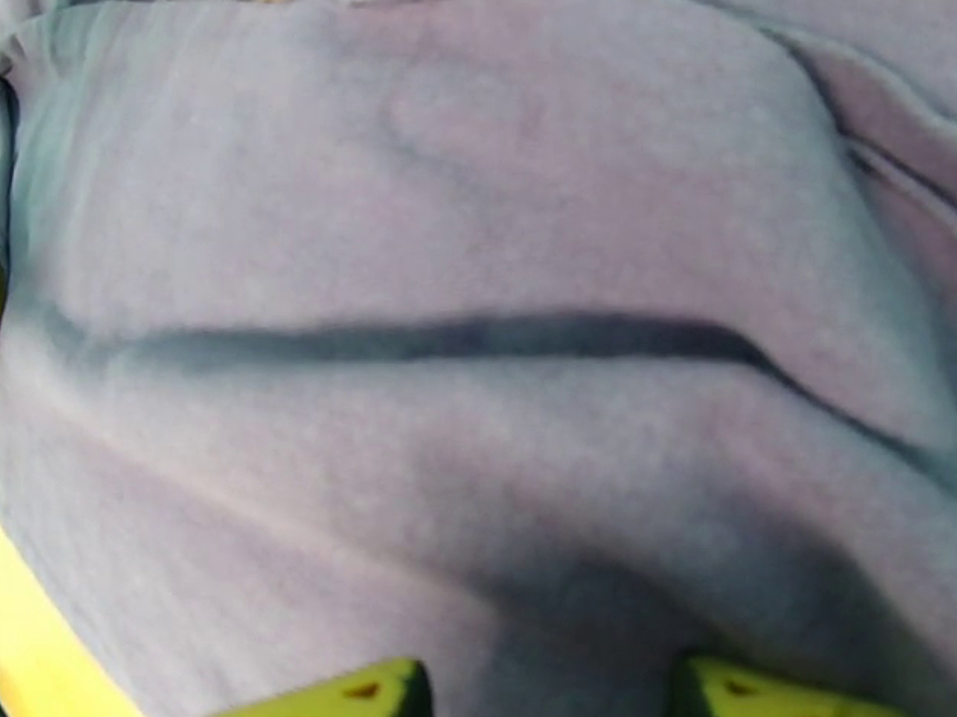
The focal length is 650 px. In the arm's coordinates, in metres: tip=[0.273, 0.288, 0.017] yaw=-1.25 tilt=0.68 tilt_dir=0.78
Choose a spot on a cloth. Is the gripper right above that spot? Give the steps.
Cloth: at (540, 291)
Going straight down, the gripper lands at: (576, 679)
Error right in the picture: about -0.006 m
Error up in the picture: about 0.062 m
Picture right, in the arm's axes = (cos(yaw), sin(yaw)) = (cos(-1.25), sin(-1.25)) = (0.315, -0.949)
Picture up, in the arm's axes = (-sin(yaw), cos(yaw)) = (0.949, 0.315)
Move = error right * picture right + error up * picture up = -0.006 * (0.315, -0.949) + 0.062 * (0.949, 0.315) = (0.057, 0.025) m
Goal = tip + move = (0.273, 0.288) + (0.057, 0.025) = (0.330, 0.313) m
Distance to move = sqrt(0.057^2 + 0.025^2) = 0.062 m
Lined up (within 0.02 m)? 0.062 >= 0.02, so no
